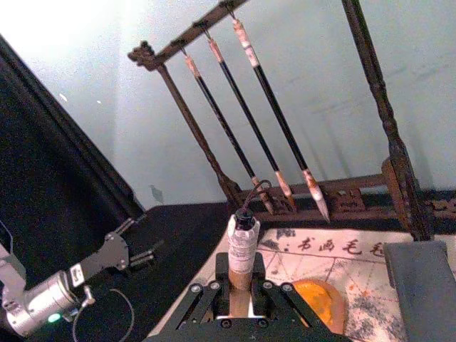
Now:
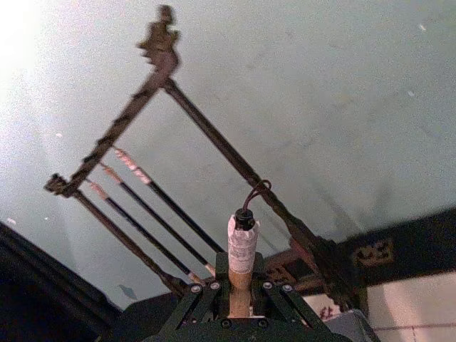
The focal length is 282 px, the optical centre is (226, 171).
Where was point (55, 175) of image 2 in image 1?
[144, 43]
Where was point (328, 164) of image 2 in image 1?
[437, 103]
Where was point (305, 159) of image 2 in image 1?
[412, 93]
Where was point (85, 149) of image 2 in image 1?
[164, 31]
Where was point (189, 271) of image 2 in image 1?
[253, 174]
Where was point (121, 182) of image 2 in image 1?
[221, 61]
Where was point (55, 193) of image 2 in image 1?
[137, 64]
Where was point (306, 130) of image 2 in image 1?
[432, 57]
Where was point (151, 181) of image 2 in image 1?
[258, 65]
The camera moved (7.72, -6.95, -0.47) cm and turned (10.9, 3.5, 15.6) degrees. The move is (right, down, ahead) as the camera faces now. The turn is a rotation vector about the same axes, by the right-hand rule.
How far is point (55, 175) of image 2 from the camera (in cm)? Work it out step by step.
Same point in image 1: (144, 43)
Lens distortion: small
With the camera's turn undone = (144, 43) rotated by (-10.9, -3.5, -15.6) degrees = (107, 128)
Disparity in x = 107 - 55 = 52 px
Pixels from centre = 107 - 226 = -119 px
Depth = (focal length · move right - pixels from centre · move ahead) / disparity = (282 · 7.72 - (-119) · (-0.47)) / 52 = (2177.04 - 55.93) / 52 = 2121.11 / 52 = 40.8 cm
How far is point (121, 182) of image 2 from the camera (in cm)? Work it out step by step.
Same point in image 1: (221, 61)
Lens distortion: small
With the camera's turn undone = (221, 61) rotated by (-10.9, -3.5, -15.6) degrees = (184, 125)
Disparity in x = 184 - 121 = 63 px
Pixels from centre = 184 - 226 = -42 px
Depth = (focal length · move right - pixels from centre · move ahead) / disparity = (282 · 7.72 - (-42) · (-0.47)) / 63 = (2177.04 - 19.74) / 63 = 2157.3 / 63 = 34.2 cm
